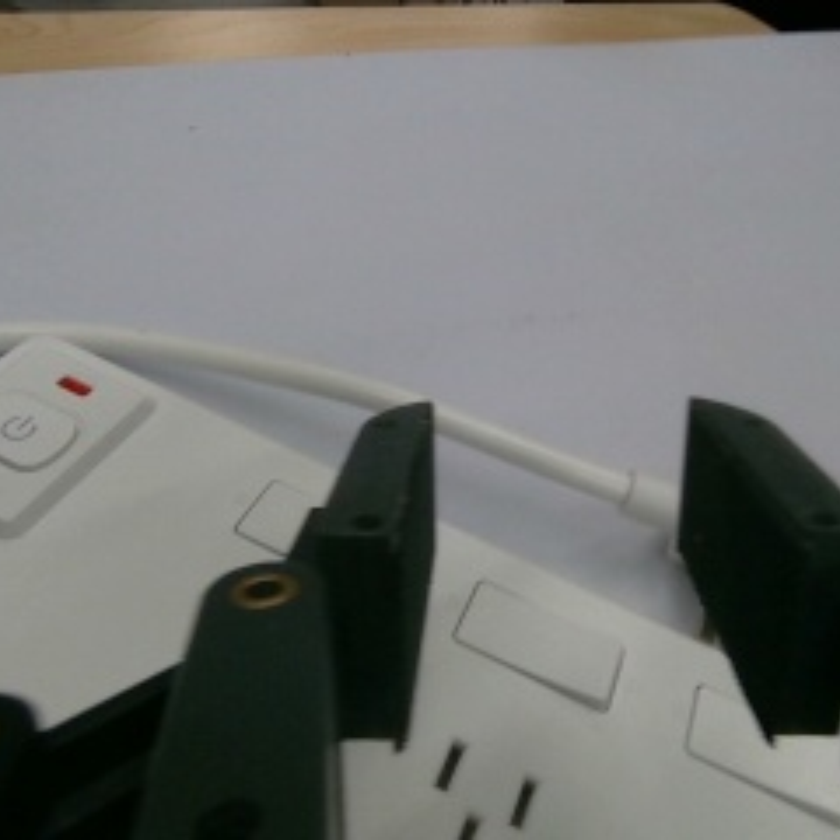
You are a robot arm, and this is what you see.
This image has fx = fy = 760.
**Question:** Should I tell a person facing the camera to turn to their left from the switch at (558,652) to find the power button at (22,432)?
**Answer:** no

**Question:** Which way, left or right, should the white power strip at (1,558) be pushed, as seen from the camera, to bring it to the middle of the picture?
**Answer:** right

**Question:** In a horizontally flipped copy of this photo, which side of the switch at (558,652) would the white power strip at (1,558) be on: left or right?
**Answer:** right

